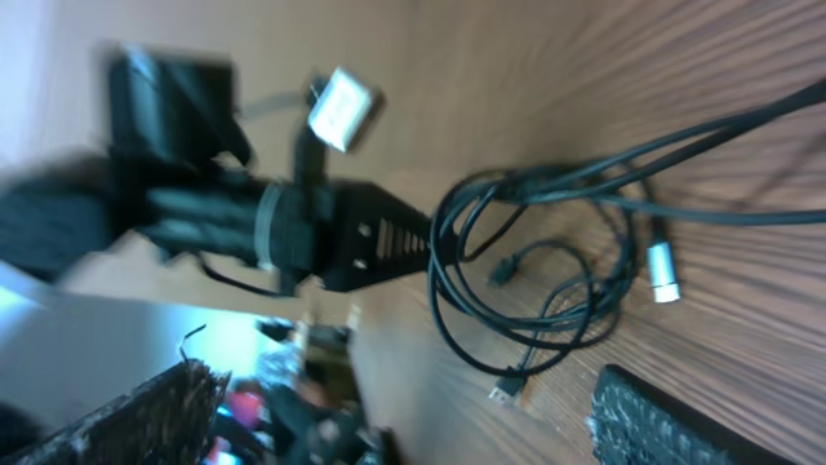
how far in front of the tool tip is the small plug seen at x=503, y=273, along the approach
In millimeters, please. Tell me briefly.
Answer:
240 millimetres more.
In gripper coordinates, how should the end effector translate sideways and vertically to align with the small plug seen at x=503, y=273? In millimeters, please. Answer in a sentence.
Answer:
You'd move 79 millimetres to the right and 111 millimetres down.
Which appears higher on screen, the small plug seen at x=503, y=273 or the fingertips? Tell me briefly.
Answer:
The small plug seen at x=503, y=273 is higher in the photo.
